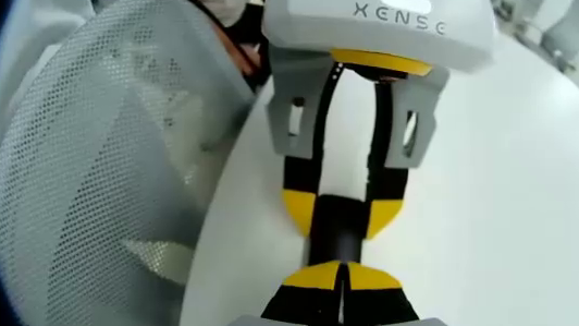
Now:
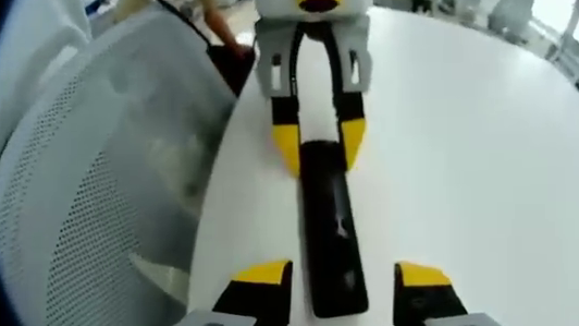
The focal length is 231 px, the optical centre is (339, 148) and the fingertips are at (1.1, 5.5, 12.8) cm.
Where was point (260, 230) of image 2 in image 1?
[256, 287]
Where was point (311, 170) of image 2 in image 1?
[322, 233]
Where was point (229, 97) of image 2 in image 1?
[245, 96]
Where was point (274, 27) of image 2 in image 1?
[299, 56]
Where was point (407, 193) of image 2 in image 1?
[422, 275]
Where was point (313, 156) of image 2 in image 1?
[329, 219]
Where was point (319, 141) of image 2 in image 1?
[341, 196]
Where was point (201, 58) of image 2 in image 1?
[213, 51]
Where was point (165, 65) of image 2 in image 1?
[173, 52]
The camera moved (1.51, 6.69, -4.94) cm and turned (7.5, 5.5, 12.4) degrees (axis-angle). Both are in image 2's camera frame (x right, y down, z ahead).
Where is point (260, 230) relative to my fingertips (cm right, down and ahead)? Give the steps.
In image 1: (256, 287)
Lens distortion: too large to triangulate
Estimated depth: about 17.1 cm
Right of the camera: about -6.4 cm
Down from the camera: about 6.7 cm
From the fingertips = (right, down, depth) - fingertips = (-6.4, 6.7, 17.1) - (1.1, 5.5, 12.8) = (-7.5, 1.2, 4.3) cm
If I closed now, would that point be between the fingertips? no
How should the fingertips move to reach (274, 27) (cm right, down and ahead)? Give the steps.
In image 1: (299, 56)
Lens distortion: too large to triangulate
Estimated depth: about 15.8 cm
Right of the camera: about -5.1 cm
Down from the camera: about -9.5 cm
From the fingertips = (right, down, depth) - fingertips = (-5.1, -9.5, 15.8) - (1.1, 5.5, 12.8) = (-6.2, -15.0, 3.0) cm
If I closed now, would that point be between the fingertips? no
